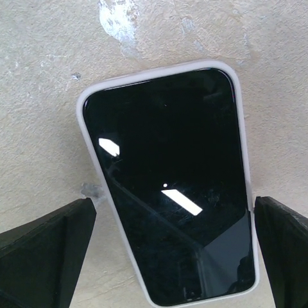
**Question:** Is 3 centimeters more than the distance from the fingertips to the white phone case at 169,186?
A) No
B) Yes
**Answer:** B

